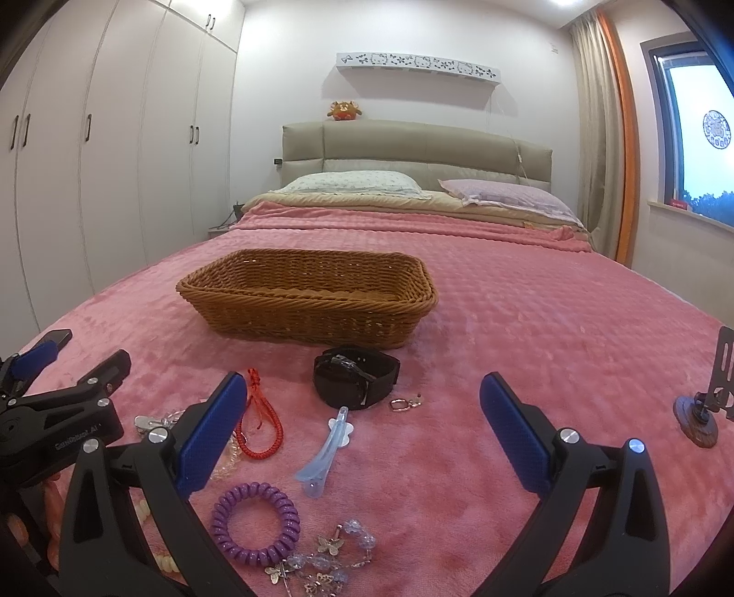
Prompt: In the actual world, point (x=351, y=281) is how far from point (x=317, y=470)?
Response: My estimate is 0.296 meters.

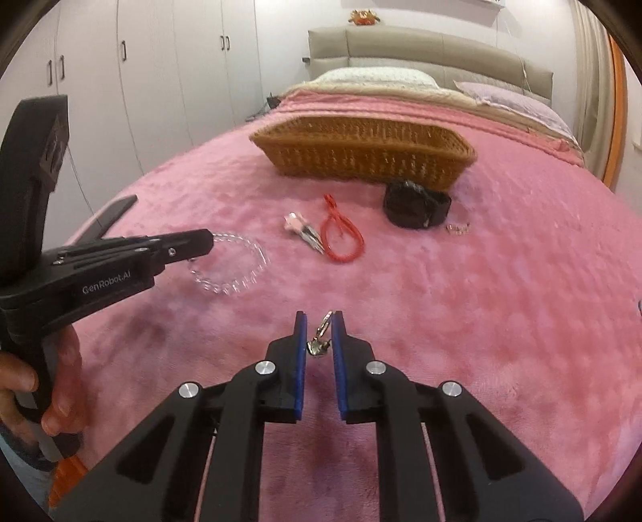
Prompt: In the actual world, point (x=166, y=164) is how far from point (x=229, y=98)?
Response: My estimate is 1.324 meters.

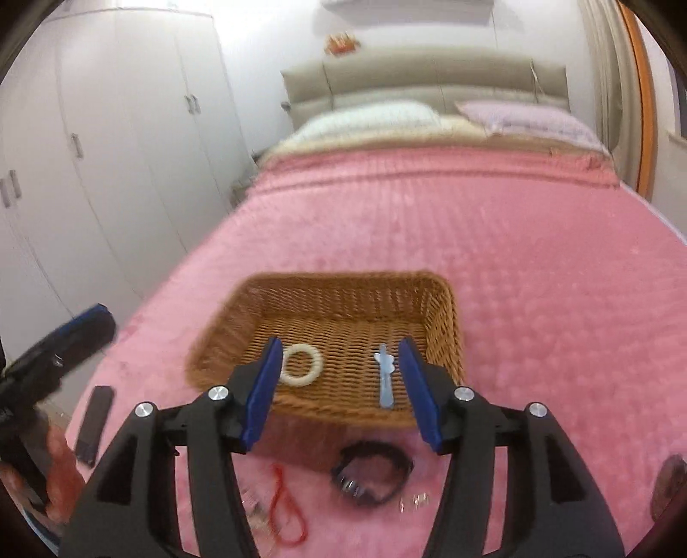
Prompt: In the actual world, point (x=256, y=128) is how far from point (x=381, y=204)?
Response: My estimate is 1.598 meters.

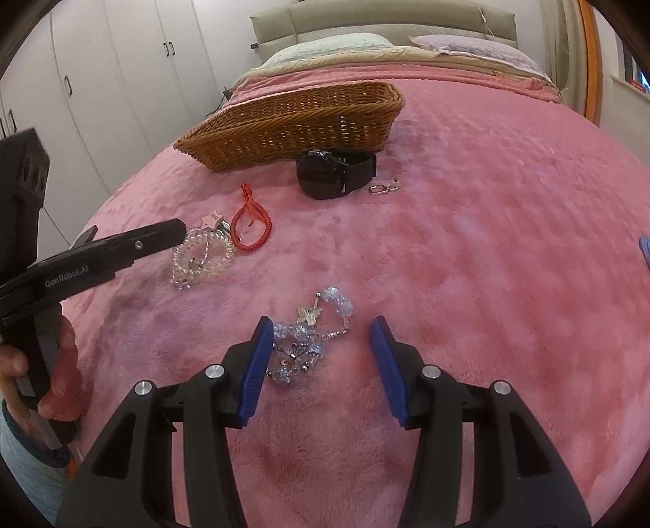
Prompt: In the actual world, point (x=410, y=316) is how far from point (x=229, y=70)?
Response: My estimate is 2.251 meters.

